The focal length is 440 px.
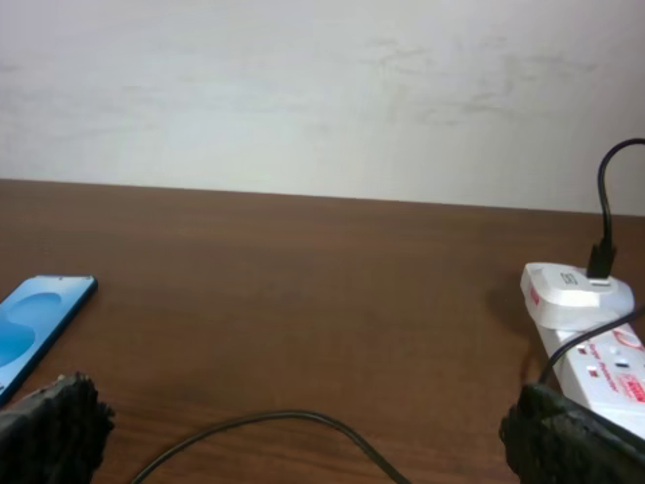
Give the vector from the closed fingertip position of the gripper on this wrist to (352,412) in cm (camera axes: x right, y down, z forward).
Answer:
(2.4, 8.4, 20.9)

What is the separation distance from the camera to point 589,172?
0.580m

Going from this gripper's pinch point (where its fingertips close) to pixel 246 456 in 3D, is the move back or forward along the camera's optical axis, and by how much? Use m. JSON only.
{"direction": "forward", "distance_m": 0.178}

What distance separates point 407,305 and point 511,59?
1.110 ft

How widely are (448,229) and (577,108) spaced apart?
21.8 cm

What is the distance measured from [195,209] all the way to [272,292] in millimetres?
234

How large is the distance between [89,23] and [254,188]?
309mm

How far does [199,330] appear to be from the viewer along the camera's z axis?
37.8 cm

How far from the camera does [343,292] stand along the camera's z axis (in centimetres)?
43.0

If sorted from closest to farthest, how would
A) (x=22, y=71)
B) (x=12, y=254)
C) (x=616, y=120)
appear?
1. (x=12, y=254)
2. (x=616, y=120)
3. (x=22, y=71)

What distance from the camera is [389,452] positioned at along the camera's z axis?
0.277 m

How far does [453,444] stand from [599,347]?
0.136 m

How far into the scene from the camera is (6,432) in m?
0.067

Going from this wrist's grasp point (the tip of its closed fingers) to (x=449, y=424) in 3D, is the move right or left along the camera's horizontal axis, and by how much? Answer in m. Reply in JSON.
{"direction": "right", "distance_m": 0.089}

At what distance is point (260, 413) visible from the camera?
0.303 m

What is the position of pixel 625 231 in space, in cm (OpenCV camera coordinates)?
(38.0, -1.3, 55.4)

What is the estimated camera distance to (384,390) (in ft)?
1.056

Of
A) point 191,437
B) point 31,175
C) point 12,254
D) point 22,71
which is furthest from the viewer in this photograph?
point 31,175

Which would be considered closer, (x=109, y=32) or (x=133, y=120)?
(x=109, y=32)

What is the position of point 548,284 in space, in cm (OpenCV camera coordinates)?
(18.0, 3.4, 35.0)

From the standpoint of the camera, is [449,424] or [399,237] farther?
[399,237]

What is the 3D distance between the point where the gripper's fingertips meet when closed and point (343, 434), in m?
0.215

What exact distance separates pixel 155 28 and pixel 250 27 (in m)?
0.129

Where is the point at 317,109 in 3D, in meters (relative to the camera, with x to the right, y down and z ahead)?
(-0.006, -0.177, 0.584)

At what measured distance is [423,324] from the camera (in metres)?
0.390

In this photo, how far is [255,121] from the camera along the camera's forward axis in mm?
600

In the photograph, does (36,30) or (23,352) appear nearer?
(23,352)
